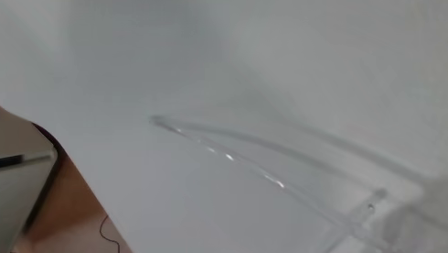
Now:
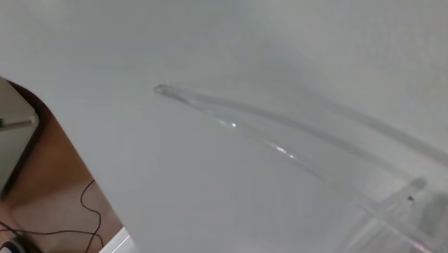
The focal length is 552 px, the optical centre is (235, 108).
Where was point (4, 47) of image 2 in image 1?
[16, 88]
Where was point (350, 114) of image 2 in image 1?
[317, 134]
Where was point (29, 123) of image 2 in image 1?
[48, 158]
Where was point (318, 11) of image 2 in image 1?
[285, 45]
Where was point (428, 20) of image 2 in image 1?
[377, 50]
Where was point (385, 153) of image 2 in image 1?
[348, 168]
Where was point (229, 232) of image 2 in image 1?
[218, 246]
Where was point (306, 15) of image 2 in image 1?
[275, 49]
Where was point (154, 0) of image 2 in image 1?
[145, 41]
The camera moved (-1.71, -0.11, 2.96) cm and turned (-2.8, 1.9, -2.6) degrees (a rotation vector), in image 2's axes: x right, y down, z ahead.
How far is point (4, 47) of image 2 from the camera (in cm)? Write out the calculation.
Same point in image 1: (16, 88)
Lens distortion: small
With the camera's turn undone = (16, 88) rotated by (2.8, -1.9, 2.6) degrees = (-4, 50)
Disparity in x = -4 − 4 = -8 px, too small to triangulate
Estimated depth ≈ 29.7 cm
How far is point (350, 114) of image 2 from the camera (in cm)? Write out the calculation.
Same point in image 1: (317, 134)
Lens distortion: small
With the camera's turn undone = (317, 134) rotated by (2.8, -1.9, 2.6) degrees = (298, 110)
Disparity in x = 298 − 350 = -52 px
Pixels from centre = 298 − 235 = 63 px
Depth = (focal length × move right − pixels from centre × move ahead) ÷ disparity = (552 × (-1.71) − 63 × 2.96) ÷ (-52) = (-943.92 − 186.48) ÷ (-52) = -1130.4 ÷ (-52) = 21.7 cm
